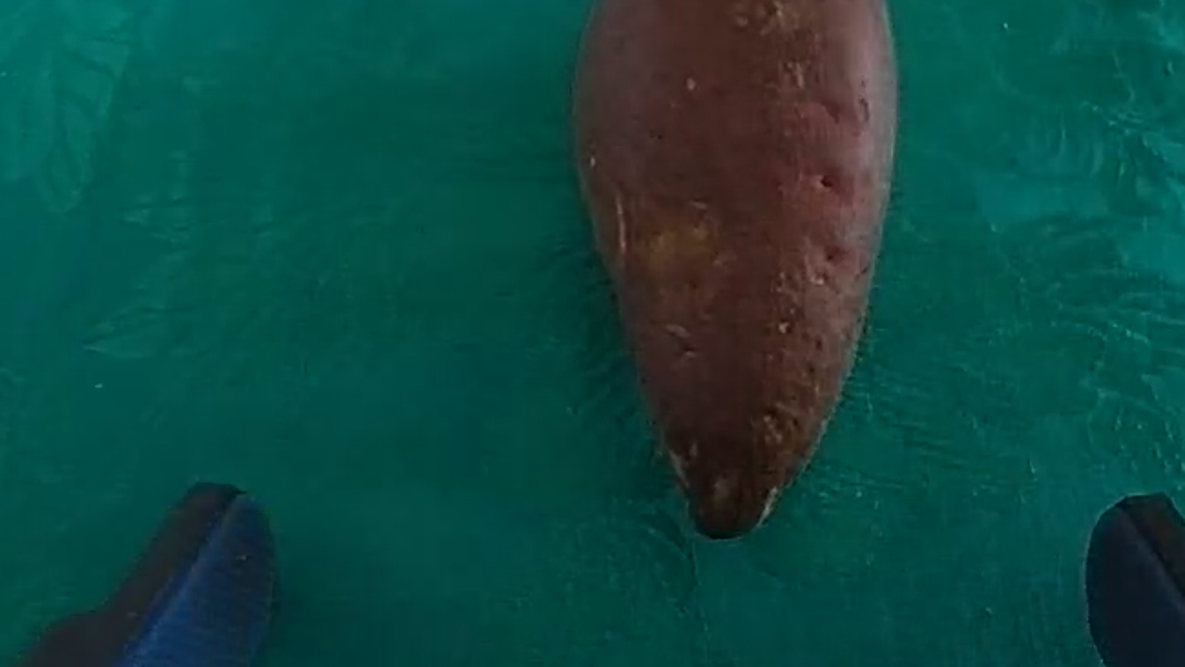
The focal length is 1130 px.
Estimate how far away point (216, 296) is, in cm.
13.7
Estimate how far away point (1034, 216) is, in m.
0.15
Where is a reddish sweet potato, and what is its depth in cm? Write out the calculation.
Location: (738, 185)
Edge pixels: (583, 201), (888, 201)
Size in pixels = 888 − 583 = 305 px
Real size ≈ 3.3 cm
Distance = focal length × real size / size in pixels = 1130 × 3.3 / 305 = 12.2 cm
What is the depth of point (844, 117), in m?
0.12
